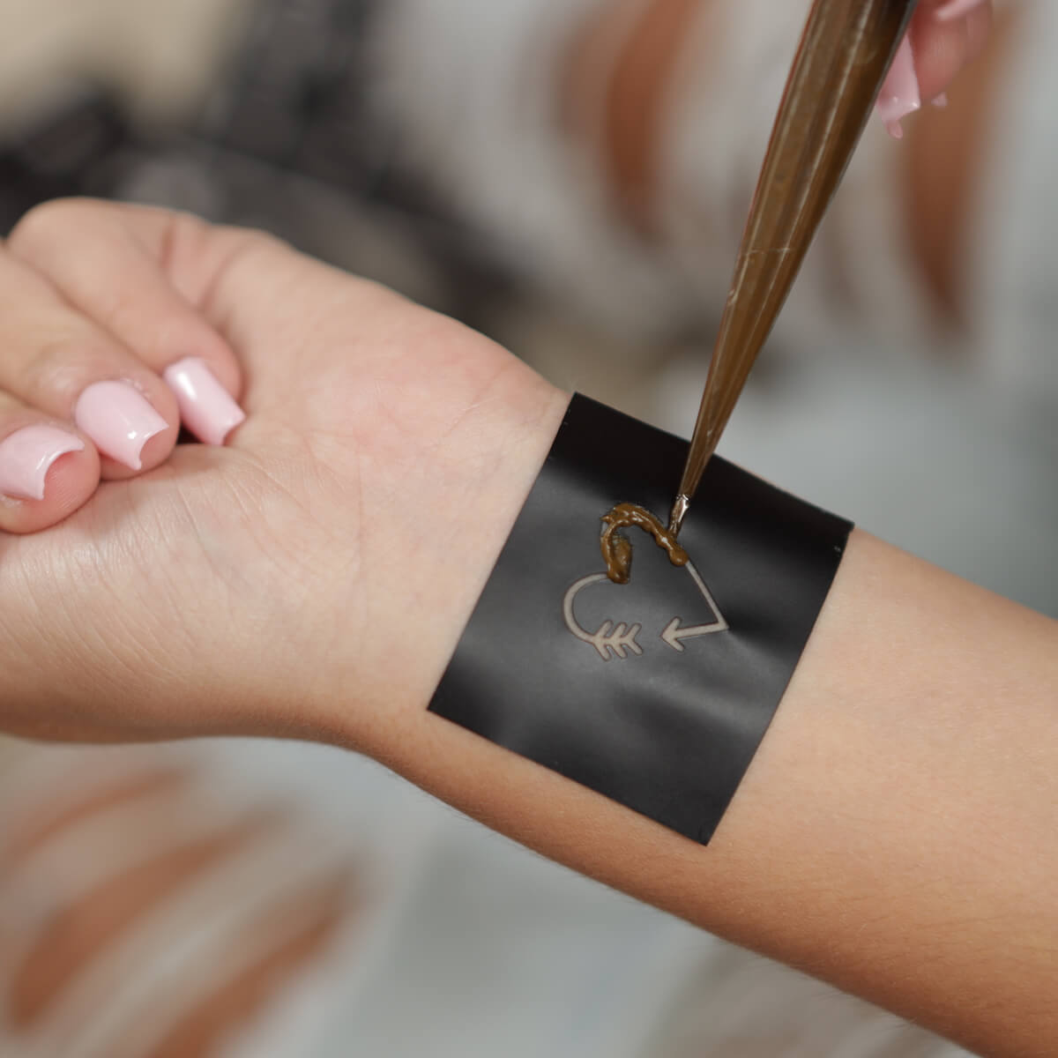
**Question:** More than 10 centimeters wide: is that true of the temporary tattoo stencil at (642, 622)? Return a boolean.
**Answer:** False

**Question:** So how far away from us is the temporary tattoo stencil at (642, 622) in this picture? Answer in centimetres. Round it.
**Answer:** It's roughly 21 centimeters from the lens.

